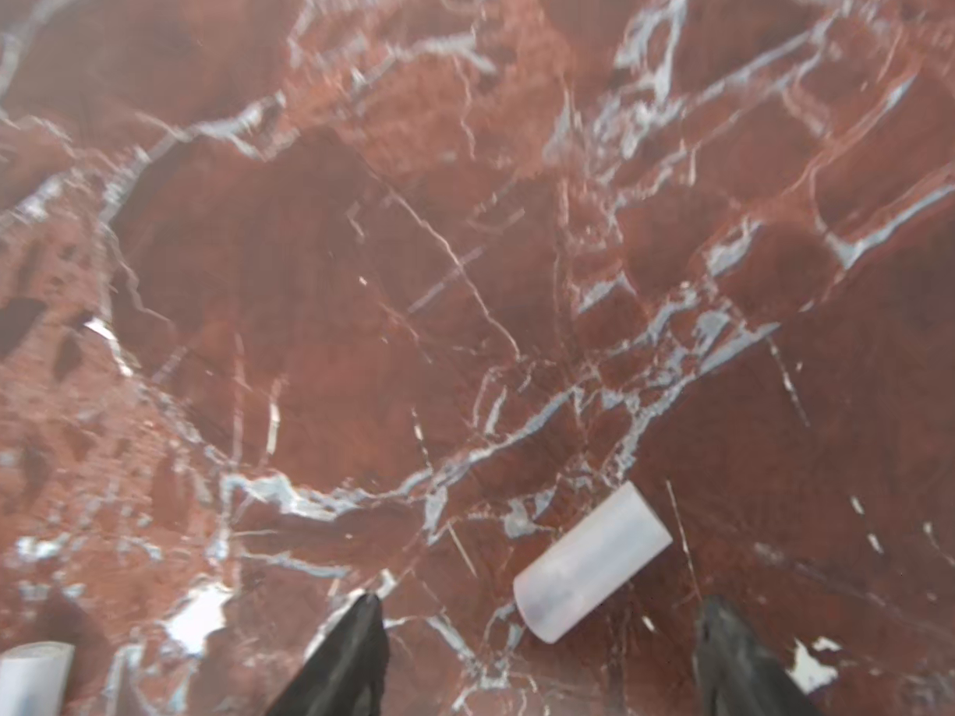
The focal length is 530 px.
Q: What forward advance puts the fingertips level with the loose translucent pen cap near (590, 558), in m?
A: approximately 0.022 m
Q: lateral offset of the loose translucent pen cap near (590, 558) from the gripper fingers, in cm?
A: 1.2 cm right
